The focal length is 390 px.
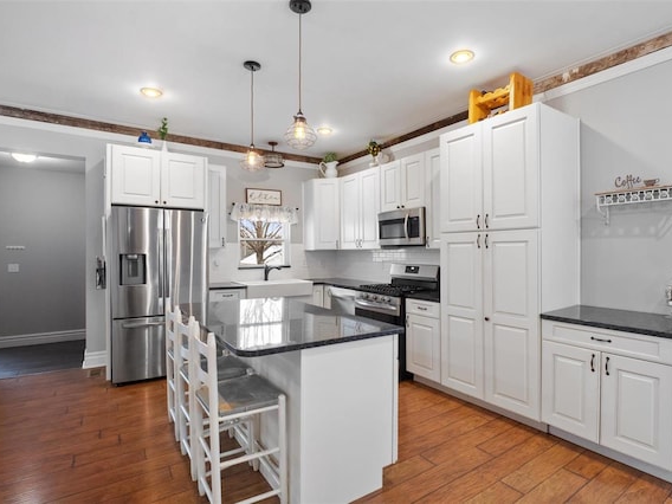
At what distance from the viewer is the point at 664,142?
2.53 metres

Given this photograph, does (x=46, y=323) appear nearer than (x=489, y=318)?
No

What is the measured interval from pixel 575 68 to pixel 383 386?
2.80 meters

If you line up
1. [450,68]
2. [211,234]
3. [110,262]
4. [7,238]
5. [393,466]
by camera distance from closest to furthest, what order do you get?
[393,466] → [450,68] → [110,262] → [211,234] → [7,238]

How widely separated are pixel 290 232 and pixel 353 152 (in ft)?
4.82

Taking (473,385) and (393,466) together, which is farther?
(473,385)

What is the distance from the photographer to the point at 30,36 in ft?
8.72

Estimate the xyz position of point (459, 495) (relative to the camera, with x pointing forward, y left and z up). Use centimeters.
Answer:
(208, -67, -131)

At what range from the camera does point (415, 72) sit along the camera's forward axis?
3.13 meters

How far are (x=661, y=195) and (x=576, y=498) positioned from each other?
6.18 ft

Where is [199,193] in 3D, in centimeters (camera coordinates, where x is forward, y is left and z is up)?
(432, 149, 64)

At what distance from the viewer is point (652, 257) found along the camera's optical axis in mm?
2590

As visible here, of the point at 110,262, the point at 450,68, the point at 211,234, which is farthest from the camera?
the point at 211,234

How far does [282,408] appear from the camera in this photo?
193 cm

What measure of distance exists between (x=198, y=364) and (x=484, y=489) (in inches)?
66.3

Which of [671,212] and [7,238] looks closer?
[671,212]

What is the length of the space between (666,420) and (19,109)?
5.81 meters

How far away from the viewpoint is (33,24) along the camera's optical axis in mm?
2528

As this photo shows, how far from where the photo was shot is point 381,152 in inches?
193

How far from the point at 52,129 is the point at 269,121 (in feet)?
7.31

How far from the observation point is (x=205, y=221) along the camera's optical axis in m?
4.26

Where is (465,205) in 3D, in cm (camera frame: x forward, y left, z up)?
(324, -109, 39)

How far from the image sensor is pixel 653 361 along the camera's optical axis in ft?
7.02
